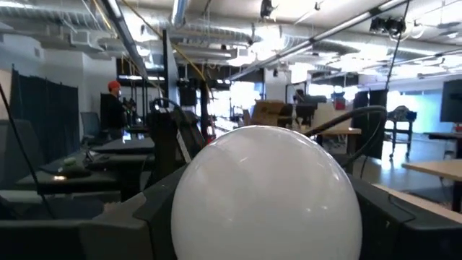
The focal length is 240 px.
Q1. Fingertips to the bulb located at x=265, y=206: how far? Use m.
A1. about 0.050 meters

